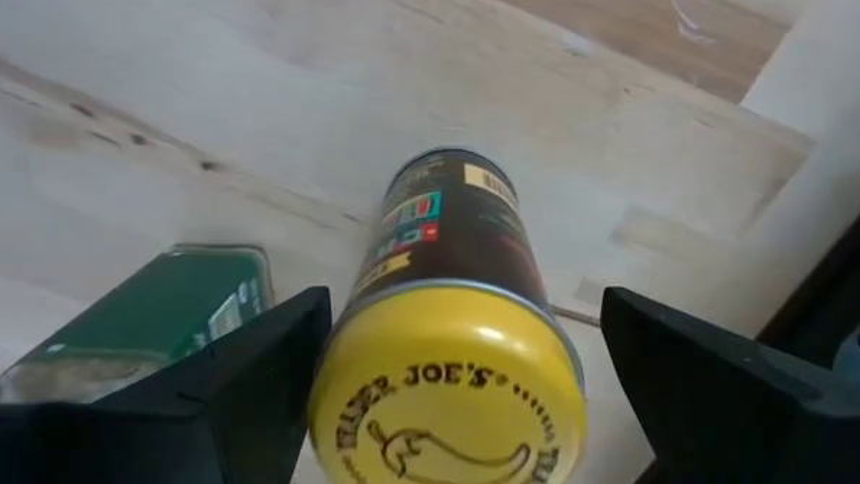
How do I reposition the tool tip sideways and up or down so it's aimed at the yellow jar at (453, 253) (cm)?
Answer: 0.5 cm left, 1.9 cm up.
